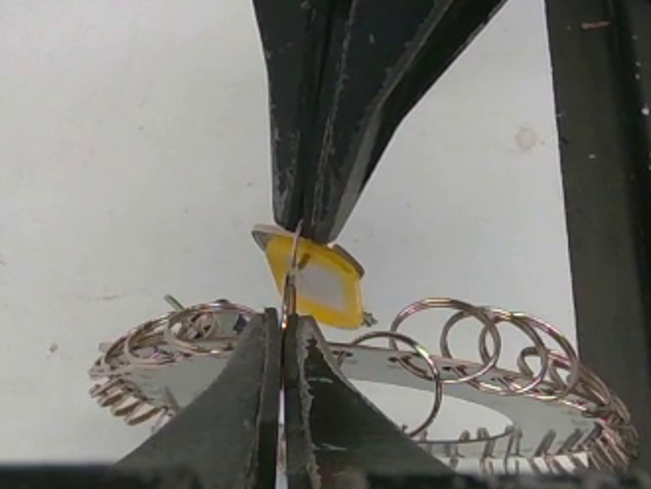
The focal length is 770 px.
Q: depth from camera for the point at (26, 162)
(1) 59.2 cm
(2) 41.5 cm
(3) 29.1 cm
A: (2)
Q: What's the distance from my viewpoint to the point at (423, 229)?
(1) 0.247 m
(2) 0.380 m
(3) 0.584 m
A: (2)
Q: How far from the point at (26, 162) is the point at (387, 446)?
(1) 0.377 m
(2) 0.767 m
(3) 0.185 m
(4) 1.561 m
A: (1)
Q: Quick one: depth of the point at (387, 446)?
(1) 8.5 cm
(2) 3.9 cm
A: (1)
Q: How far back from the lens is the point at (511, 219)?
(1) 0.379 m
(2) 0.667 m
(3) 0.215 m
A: (1)
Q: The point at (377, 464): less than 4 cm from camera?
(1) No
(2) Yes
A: (1)
